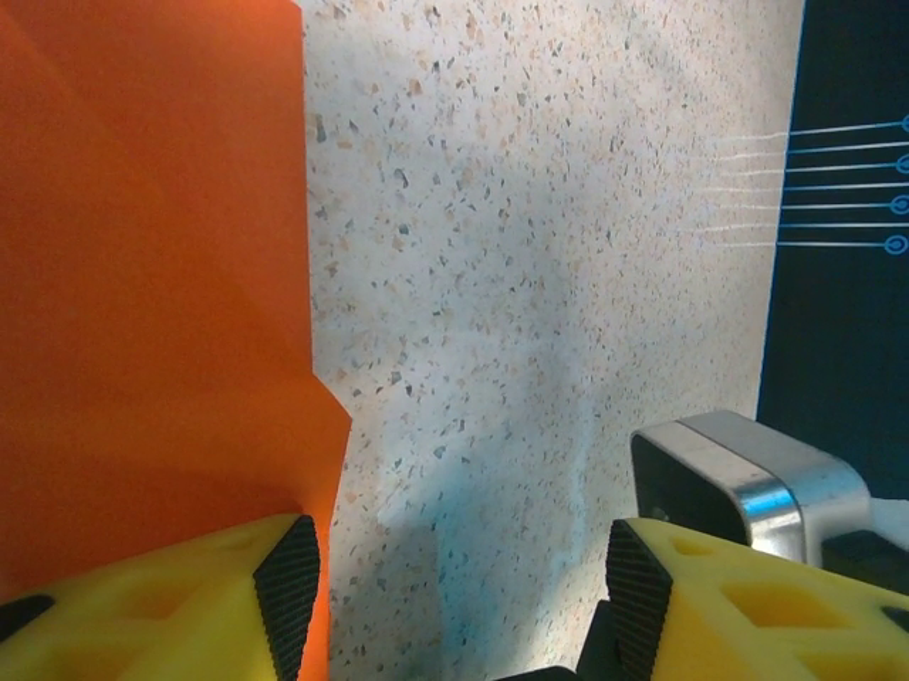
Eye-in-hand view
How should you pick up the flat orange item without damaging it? Pinch an edge gently
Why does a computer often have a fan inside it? A fan moves air over the hot parts to keep the computer from overheating.
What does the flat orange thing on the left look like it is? A sheet of orange paper
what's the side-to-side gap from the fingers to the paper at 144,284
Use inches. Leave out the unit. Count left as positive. +1.7
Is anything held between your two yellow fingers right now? No, nothing is held
